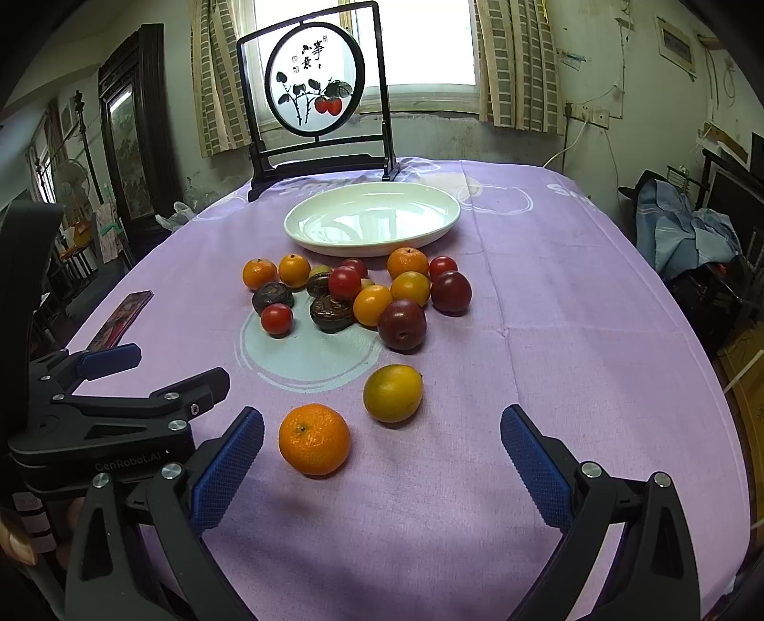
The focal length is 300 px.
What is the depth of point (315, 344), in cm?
26.0
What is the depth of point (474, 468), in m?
0.163
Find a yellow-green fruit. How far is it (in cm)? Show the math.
Location: (393, 393)
Endpoints: (363, 394), (423, 394)
Apparent size = 423 - 363 = 60 px
True size ≈ 3.9 cm
Depth = focal length × true size / apparent size = 300 × 3.9 / 60 = 19.5 cm
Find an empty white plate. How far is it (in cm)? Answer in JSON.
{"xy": [373, 220], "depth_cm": 43.4}
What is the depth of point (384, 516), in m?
0.147
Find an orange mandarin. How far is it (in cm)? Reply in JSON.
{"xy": [314, 440], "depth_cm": 15.6}
